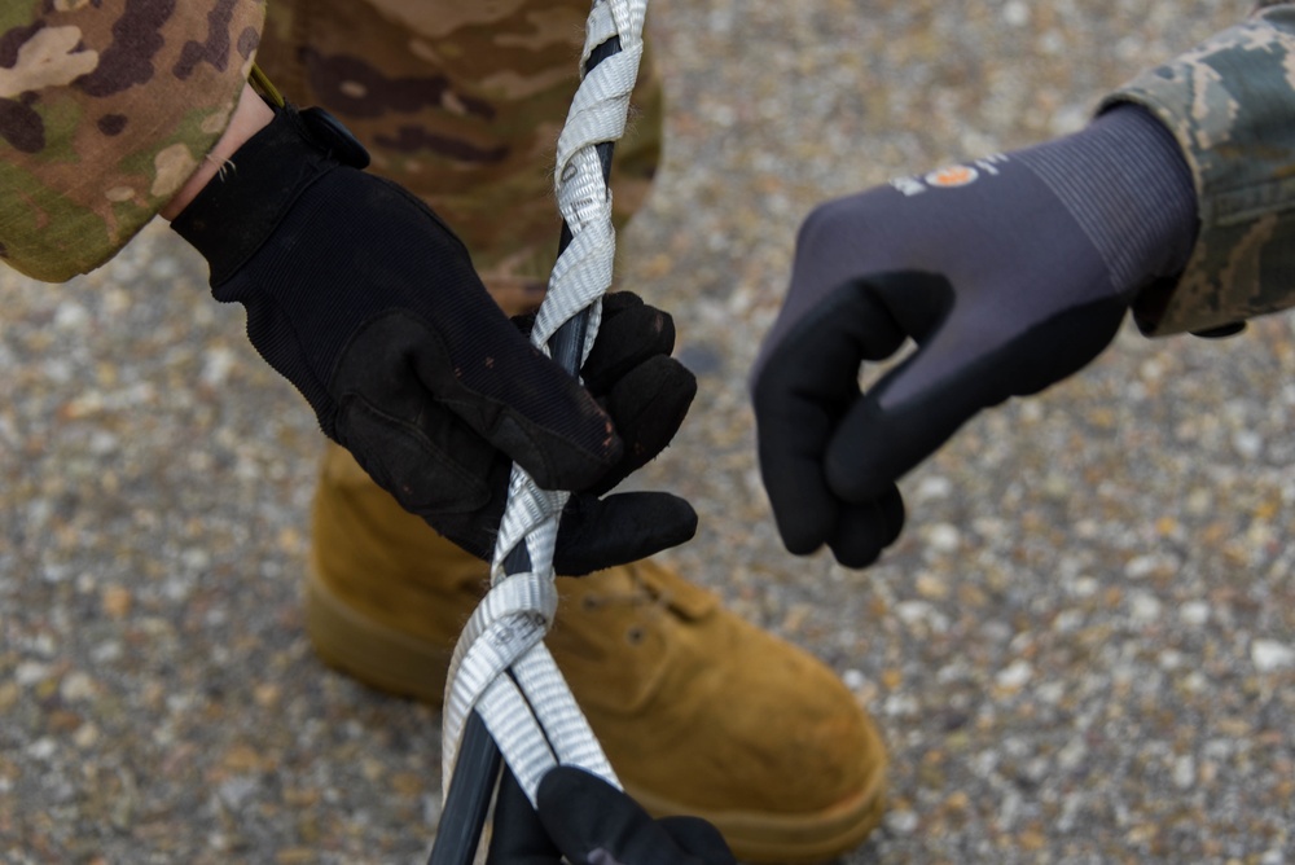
1. What is the true length of the glove cuff near (264, 185), not its size in pixels? Tell me briefly.
Best guess, 7.1 centimetres.
2. Estimate depth: the glove cuff near (264, 185). Tell me briefly.
Roughly 82.1 centimetres.
